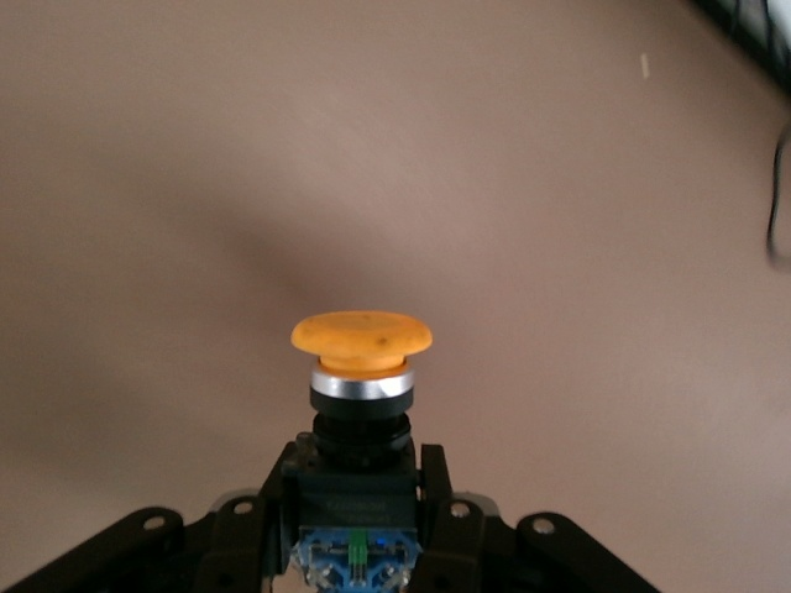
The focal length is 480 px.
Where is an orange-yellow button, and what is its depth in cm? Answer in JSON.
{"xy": [359, 342], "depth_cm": 13.8}
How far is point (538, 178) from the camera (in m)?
0.41
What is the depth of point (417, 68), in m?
0.37
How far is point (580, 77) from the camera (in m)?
0.39
